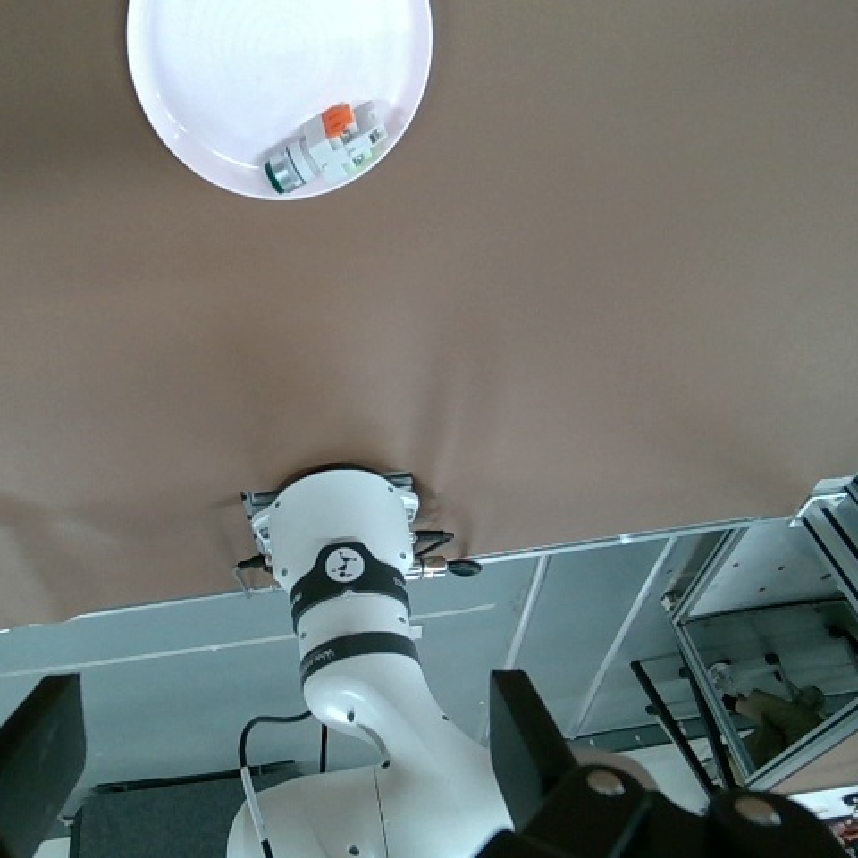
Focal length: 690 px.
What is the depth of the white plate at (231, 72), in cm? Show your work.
Real size ≈ 18.0 cm
Edges: (140, 100), (419, 100)
Apparent size = 419 - 140 = 279 px
Depth = focal length · real size / apparent size = 690 · 18.0 / 279 = 44.5 cm
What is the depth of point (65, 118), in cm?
44.6
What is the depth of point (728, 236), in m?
0.582
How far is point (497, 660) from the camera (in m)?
3.023
